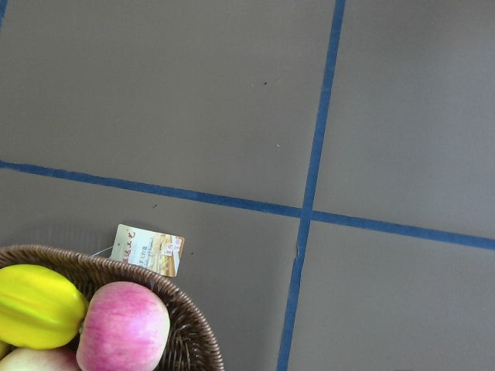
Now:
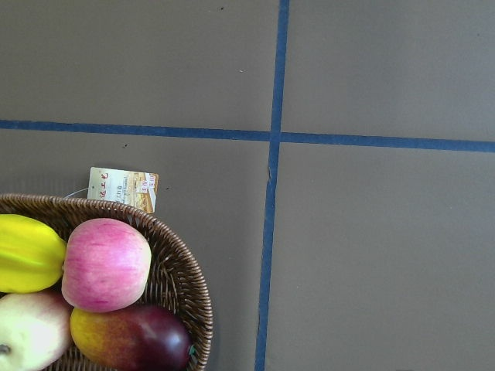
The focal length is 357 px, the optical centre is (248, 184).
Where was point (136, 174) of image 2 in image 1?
[163, 236]
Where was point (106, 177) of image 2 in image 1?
[133, 236]
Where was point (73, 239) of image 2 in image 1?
[95, 305]
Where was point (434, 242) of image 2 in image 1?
[464, 344]
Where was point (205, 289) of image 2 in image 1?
[221, 369]
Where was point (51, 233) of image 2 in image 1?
[72, 290]
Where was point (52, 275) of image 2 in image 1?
[69, 333]
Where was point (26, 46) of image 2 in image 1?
[73, 98]
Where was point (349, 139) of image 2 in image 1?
[381, 225]
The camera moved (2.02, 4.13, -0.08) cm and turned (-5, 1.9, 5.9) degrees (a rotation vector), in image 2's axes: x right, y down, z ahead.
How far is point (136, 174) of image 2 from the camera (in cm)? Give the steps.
Match in image 1: (163, 236)
Lens distortion: small
With the camera's turn undone = (163, 236) rotated by (5, -1.9, -5.9) degrees = (156, 214)
Disparity in y = 214 - 174 = 40 px
Pixels from centre = 214 - 184 = 30 px
Depth = (focal length × move down - pixels from centre × move ahead) / disparity = (357 × 4.13 - 30 × (-0.08)) / 40 = (1474.41 - (-2.4)) / 40 = 1476.81 / 40 = 36.9 cm
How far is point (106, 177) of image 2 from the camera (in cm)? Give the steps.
Match in image 1: (133, 236)
Lens distortion: small
With the camera's turn undone = (133, 236) rotated by (5, -1.9, -5.9) degrees = (125, 217)
Disparity in y = 217 - 177 = 40 px
Pixels from centre = 217 - 184 = 33 px
Depth = (focal length × move down - pixels from centre × move ahead) / disparity = (357 × 4.13 - 33 × (-0.08)) / 40 = (1474.41 - (-2.64)) / 40 = 1477.05 / 40 = 36.9 cm
